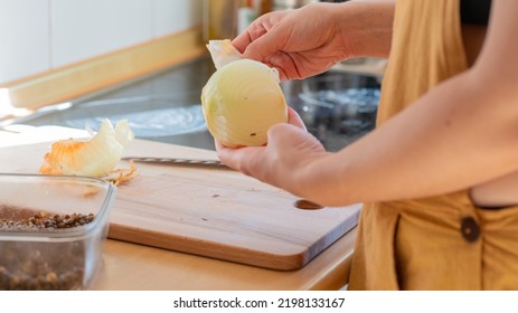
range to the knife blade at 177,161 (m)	1.51
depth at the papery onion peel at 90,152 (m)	1.42
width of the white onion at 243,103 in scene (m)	0.08
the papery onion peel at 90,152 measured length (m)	0.10
